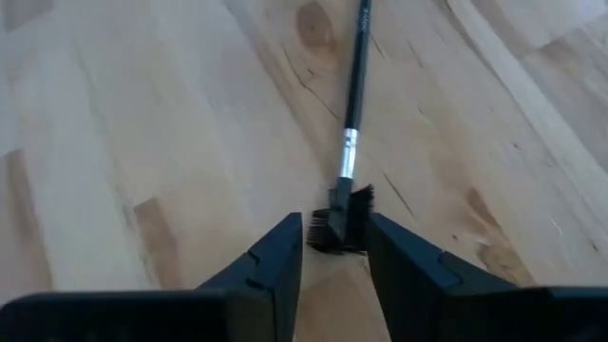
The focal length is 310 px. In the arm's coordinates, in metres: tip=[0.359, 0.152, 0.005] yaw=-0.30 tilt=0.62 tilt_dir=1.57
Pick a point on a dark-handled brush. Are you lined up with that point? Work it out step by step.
Dark-handled brush: pixel (336, 232)
Going straight down, the gripper lands at: (343, 224)
Gap right in the image ≈ -0.003 m
Gap up in the image ≈ -0.003 m
Image right, in the arm's axes = (cos(yaw), sin(yaw)) = (cos(-0.30), sin(-0.30)) = (0.955, -0.296)
Image up, in the arm's axes = (-sin(yaw), cos(yaw)) = (0.296, 0.955)
Move = gap right × image right + gap up × image up = -0.003 × (0.955, -0.296) + (-0.003) × (0.296, 0.955) = (-0.004, -0.002) m
Target = tip + move = (0.359, 0.152) + (-0.004, -0.002) = (0.355, 0.150) m
Length of the move = √((-0.004)² + (-0.002)²) = 0.004 m
Lined up (within 0.02 m)? 0.004 < 0.02, so yes
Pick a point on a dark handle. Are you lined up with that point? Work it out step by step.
Dark handle: pixel (359, 56)
Going straight down, the gripper lands at: (343, 224)
Gap right in the image ≈ 0.009 m
Gap up in the image ≈ 0.074 m
Image right, in the arm's axes = (cos(yaw), sin(yaw)) = (cos(-0.30), sin(-0.30)) = (0.955, -0.296)
Image up, in the arm's axes = (-sin(yaw), cos(yaw)) = (0.296, 0.955)
Move = gap right × image right + gap up × image up = 0.009 × (0.955, -0.296) + 0.074 × (0.296, 0.955) = (0.030, 0.068) m
Target = tip + move = (0.359, 0.152) + (0.030, 0.068) = (0.389, 0.220) m
Length of the move = √(0.030² + 0.068²) = 0.074 m
Lined up (within 0.02 m)? 0.074 ≥ 0.02, so no
